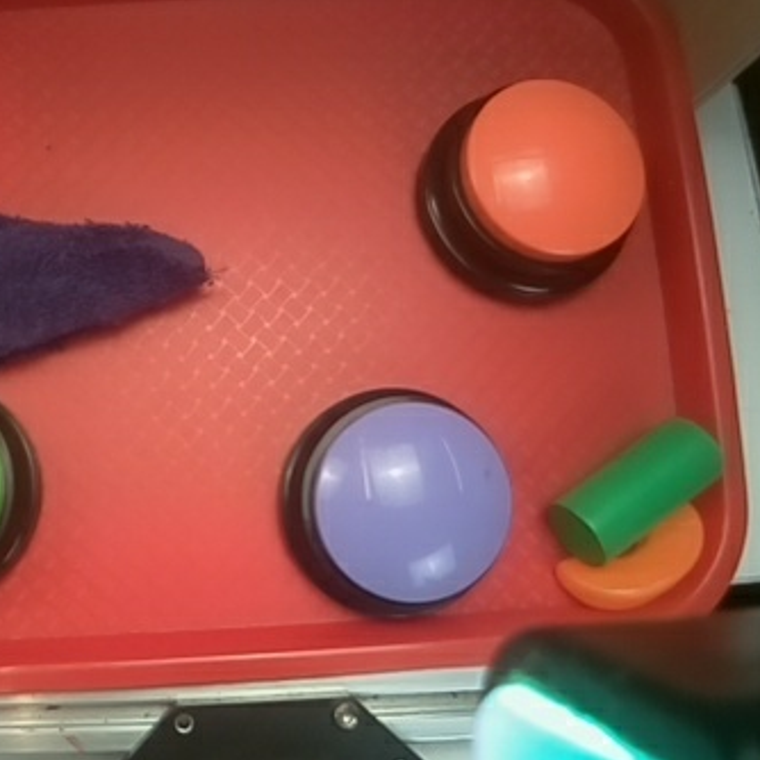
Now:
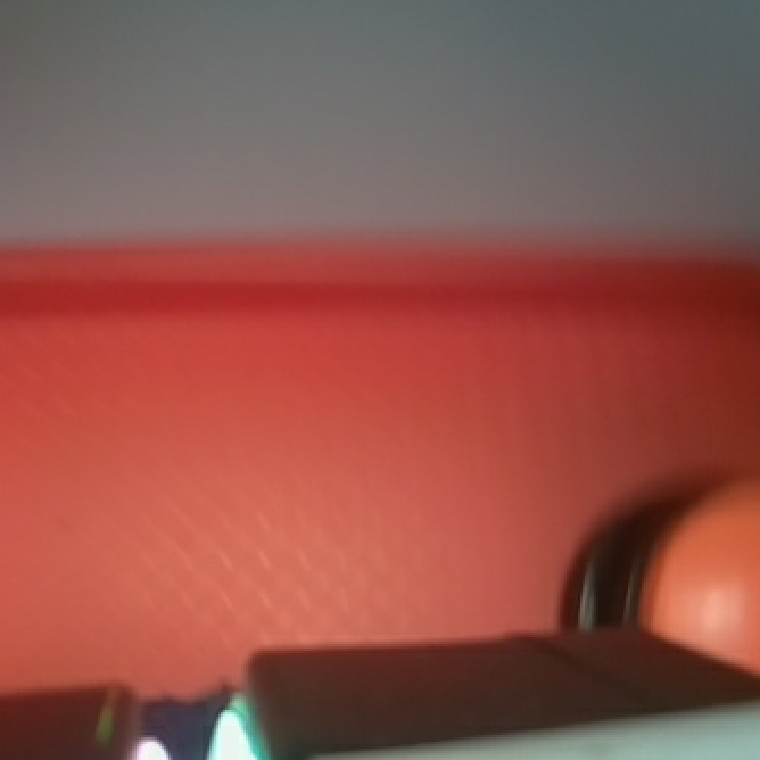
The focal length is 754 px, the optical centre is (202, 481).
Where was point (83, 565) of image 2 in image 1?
[67, 175]
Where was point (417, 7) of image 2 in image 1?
out of view
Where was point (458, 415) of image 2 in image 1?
[338, 57]
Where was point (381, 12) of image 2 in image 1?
out of view
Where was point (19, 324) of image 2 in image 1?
[7, 9]
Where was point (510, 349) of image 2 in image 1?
[376, 10]
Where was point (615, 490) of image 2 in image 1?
[456, 107]
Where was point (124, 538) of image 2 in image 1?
[96, 154]
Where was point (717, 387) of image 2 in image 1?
[534, 35]
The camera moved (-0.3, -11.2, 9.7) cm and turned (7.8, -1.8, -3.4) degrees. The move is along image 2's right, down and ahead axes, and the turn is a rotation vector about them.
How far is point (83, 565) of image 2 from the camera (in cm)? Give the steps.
In image 1: (67, 175)
Lens distortion: small
Without the rotation = (67, 175) rotated by (-7.8, 1.8, 3.4) degrees = (111, 284)
Disparity in y = 284 - 565 = -281 px
Pixels from centre = 284 - 481 = -197 px
Depth = (focal length × move down - pixels from centre × move ahead) / disparity = (754 × (-11.2) - (-197) × 9.7) / (-281) = (-8444.8 - (-1910.9)) / (-281) = -6533.9 / (-281) = 23.3 cm
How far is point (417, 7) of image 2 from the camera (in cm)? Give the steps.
In image 1: out of view, so can't triangulate
Depth ≈ 17.1 cm
